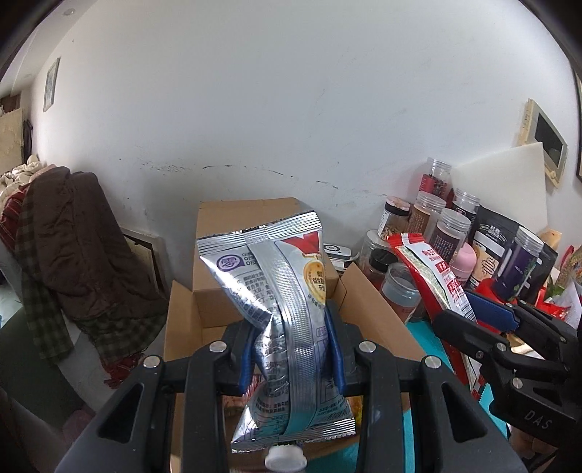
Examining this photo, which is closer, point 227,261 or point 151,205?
point 227,261

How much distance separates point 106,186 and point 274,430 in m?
1.041

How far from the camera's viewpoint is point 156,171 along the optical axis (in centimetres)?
58.7

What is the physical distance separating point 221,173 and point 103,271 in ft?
1.581

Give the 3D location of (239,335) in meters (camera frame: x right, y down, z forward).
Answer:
(-0.021, 0.036, 0.084)

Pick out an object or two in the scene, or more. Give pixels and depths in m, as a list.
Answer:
- open cardboard box (181, 327): 0.217 m
- red packet (432, 276): 0.119 m
- silver snack bag (284, 320): 0.083 m

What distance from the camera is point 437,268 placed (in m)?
0.127

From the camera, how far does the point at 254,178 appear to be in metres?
0.524

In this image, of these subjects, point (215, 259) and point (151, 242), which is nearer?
point (215, 259)

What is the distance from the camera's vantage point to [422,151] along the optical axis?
38.8 centimetres

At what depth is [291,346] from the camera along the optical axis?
0.082m

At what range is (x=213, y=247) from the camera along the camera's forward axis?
0.103m

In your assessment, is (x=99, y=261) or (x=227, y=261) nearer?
(x=227, y=261)

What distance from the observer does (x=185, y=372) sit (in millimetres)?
66

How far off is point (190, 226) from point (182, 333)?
50.4cm

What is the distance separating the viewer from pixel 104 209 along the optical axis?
0.518 metres

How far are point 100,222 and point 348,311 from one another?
731mm

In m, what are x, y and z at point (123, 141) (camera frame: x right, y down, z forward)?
(-0.595, -0.373, 0.564)
